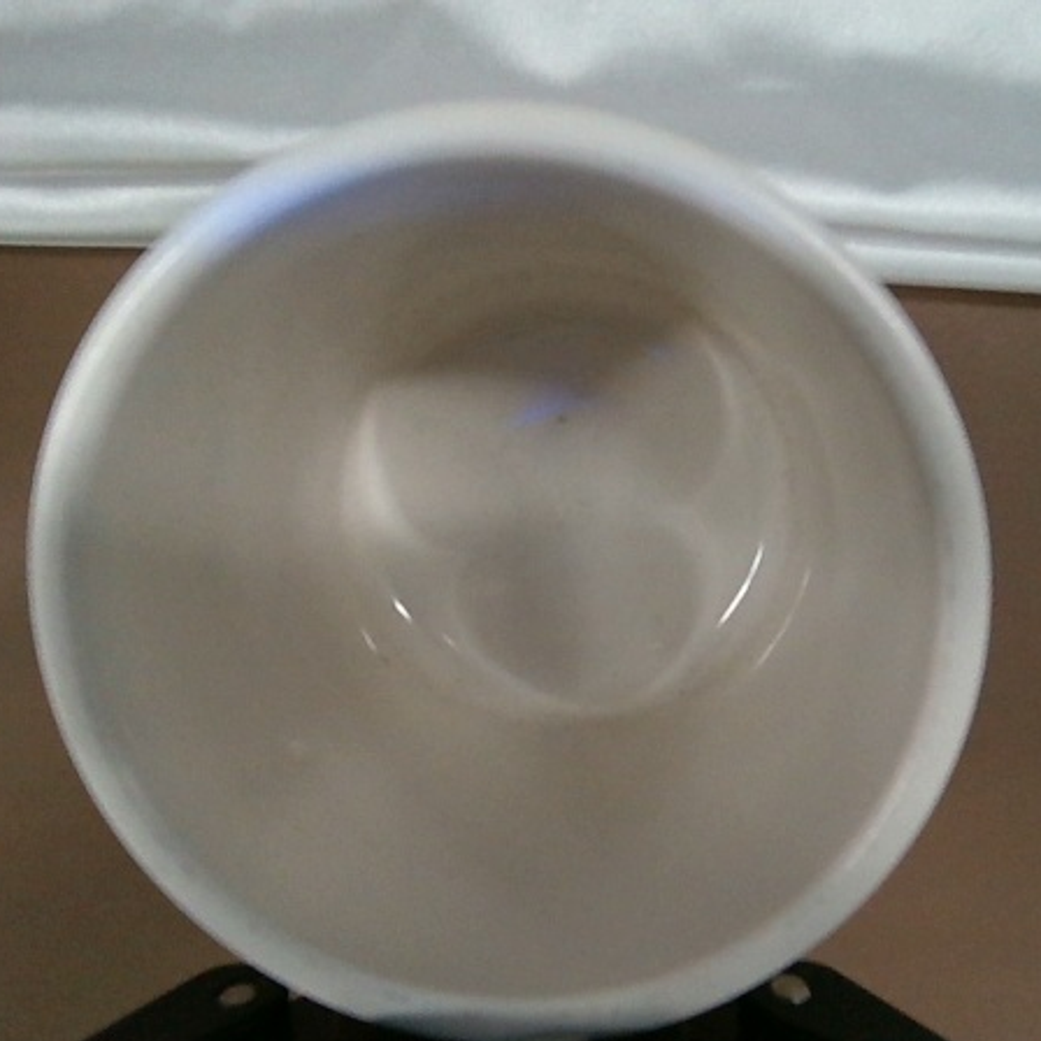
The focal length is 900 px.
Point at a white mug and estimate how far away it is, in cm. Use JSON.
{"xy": [514, 582], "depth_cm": 17.5}
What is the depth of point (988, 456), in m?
0.24
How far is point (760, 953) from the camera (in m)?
0.10
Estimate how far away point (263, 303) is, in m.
0.11
